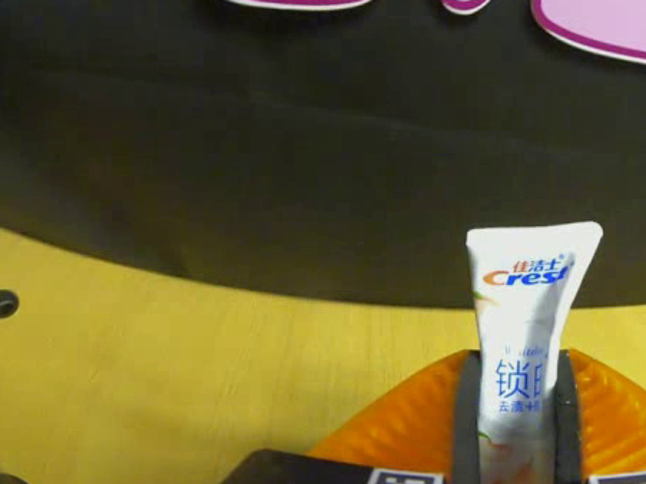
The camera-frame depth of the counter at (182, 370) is 38.9 cm.
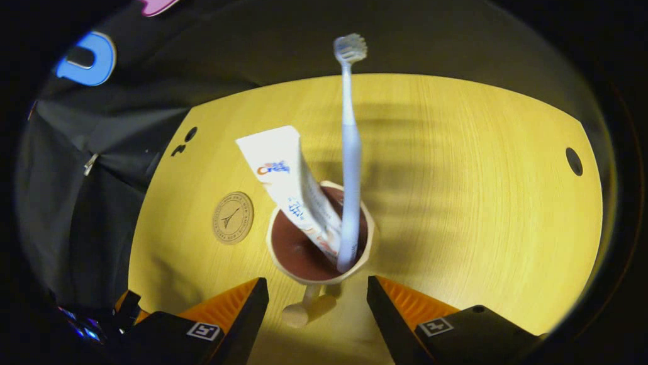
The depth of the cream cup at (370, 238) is 12.2 cm.
